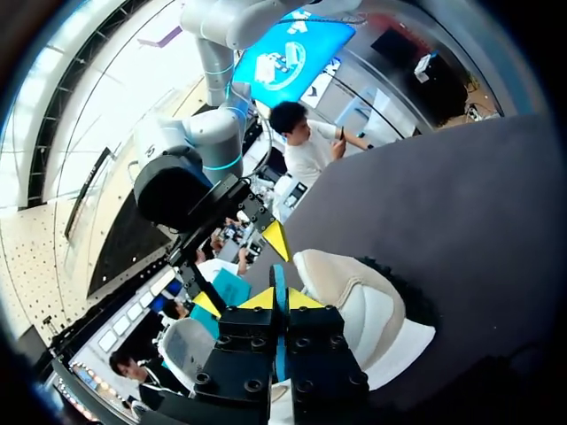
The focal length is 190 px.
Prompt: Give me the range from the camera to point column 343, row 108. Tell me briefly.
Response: Close to 333.2 centimetres.

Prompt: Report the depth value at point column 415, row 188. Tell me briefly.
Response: The camera is 22.0 centimetres from point column 415, row 188.

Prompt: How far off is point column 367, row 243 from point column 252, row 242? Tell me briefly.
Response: About 227.1 centimetres, straight-line.

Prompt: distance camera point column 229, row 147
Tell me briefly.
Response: About 32.5 centimetres from the camera.

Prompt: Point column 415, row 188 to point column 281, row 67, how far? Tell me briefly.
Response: About 153.0 centimetres apart.

